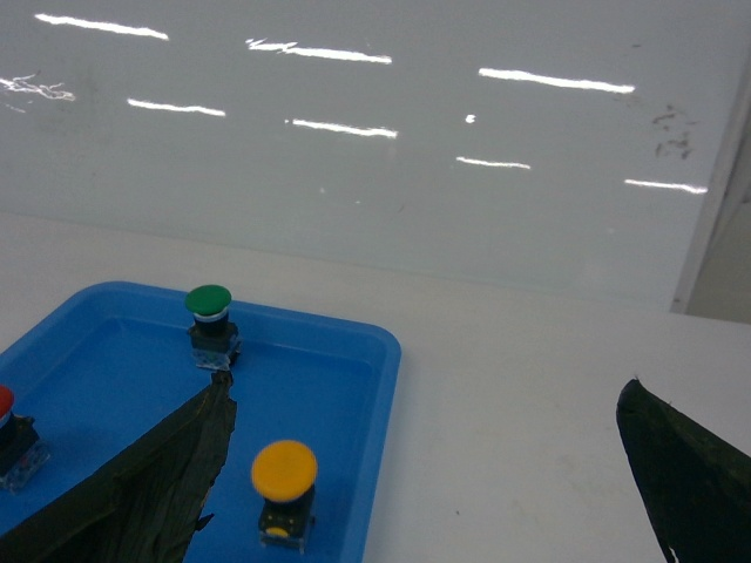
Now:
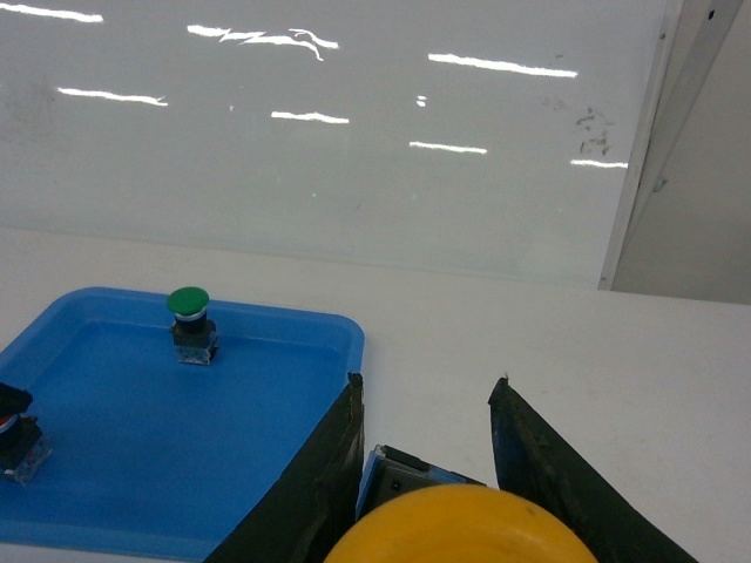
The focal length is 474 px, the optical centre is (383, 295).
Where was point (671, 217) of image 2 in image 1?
out of view
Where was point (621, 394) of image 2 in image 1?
hidden
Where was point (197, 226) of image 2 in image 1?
[232, 225]
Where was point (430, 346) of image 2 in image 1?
[474, 366]
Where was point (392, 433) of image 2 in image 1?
[428, 464]
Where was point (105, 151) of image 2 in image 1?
[143, 144]
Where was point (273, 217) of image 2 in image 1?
[311, 217]
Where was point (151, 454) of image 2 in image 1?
hidden
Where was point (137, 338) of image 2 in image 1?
[156, 338]
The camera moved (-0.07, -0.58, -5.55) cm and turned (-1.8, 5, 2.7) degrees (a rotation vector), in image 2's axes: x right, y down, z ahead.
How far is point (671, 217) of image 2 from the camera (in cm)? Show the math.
Match in image 1: out of view, so can't triangulate
Estimated depth ≈ 67.9 cm
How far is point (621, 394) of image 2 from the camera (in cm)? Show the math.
Match in image 1: hidden, so can't triangulate
Estimated depth ≈ 51.0 cm
